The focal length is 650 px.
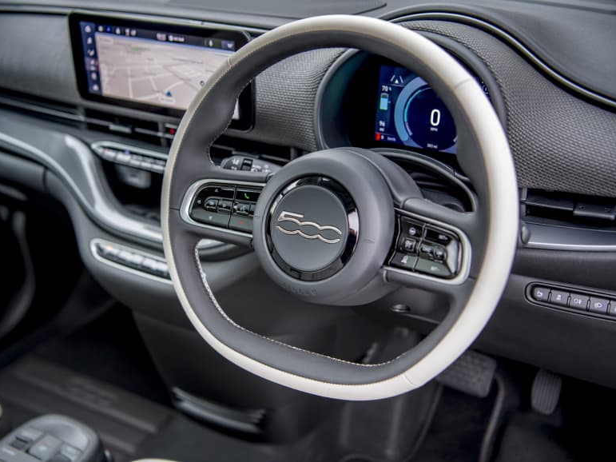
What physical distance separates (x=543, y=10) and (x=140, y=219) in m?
0.82

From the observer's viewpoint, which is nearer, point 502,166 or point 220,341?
point 502,166

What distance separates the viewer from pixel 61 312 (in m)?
1.97

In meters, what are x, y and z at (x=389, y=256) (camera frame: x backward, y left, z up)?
(-0.81, -0.10, -0.03)

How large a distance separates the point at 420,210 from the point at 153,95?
0.68m

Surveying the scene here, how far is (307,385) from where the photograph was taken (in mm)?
829

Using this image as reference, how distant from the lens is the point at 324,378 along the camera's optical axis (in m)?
0.81

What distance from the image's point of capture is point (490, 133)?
0.67 m

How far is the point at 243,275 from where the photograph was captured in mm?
1160

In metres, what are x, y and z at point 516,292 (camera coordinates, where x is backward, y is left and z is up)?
(-0.99, -0.32, -0.09)

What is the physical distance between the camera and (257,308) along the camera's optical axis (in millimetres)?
1225

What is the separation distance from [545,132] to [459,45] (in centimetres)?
17

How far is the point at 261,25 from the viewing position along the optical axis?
3.58 feet

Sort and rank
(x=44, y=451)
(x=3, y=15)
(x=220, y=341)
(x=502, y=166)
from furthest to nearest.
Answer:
(x=3, y=15) → (x=44, y=451) → (x=220, y=341) → (x=502, y=166)

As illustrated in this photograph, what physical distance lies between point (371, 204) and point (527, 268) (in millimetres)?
315

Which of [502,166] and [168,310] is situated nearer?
[502,166]

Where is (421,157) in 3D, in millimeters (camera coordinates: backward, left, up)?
(-970, -169, 110)

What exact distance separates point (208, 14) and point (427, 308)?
2.07 feet

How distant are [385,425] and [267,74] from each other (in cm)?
94

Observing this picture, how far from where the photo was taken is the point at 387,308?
1.07 metres

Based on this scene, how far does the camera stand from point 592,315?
936mm

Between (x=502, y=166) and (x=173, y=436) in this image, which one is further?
(x=173, y=436)

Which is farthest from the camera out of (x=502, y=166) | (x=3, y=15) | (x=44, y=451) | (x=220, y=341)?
(x=3, y=15)
